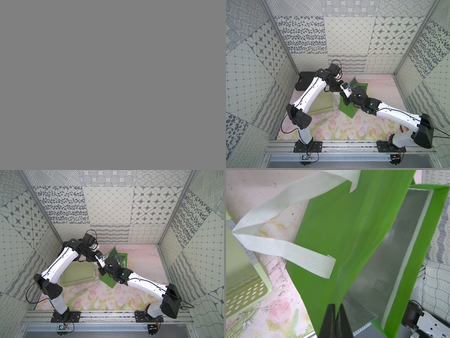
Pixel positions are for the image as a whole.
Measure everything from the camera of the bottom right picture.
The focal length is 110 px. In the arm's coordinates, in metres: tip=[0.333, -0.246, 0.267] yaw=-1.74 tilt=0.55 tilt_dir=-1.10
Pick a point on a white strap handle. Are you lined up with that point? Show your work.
White strap handle: at (283, 250)
Spot straight below the gripper: (325, 296)
Offset right in the picture ≈ -0.034 m
Offset up in the picture ≈ 0.039 m
Picture right, in the arm's axes = (cos(yaw), sin(yaw)) = (cos(-1.74), sin(-1.74)) = (-0.168, -0.986)
Picture up, in the arm's axes = (-sin(yaw), cos(yaw)) = (0.986, -0.168)
Move = offset right × picture right + offset up × picture up = -0.034 × (-0.168, -0.986) + 0.039 × (0.986, -0.168) = (0.044, 0.027) m
New position = tip + move = (0.333, -0.246) + (0.044, 0.027) = (0.377, -0.219) m
Distance to move = √(0.044² + 0.027²) = 0.052 m
Lined up (within 0.02 m)? 0.052 ≥ 0.02, so no
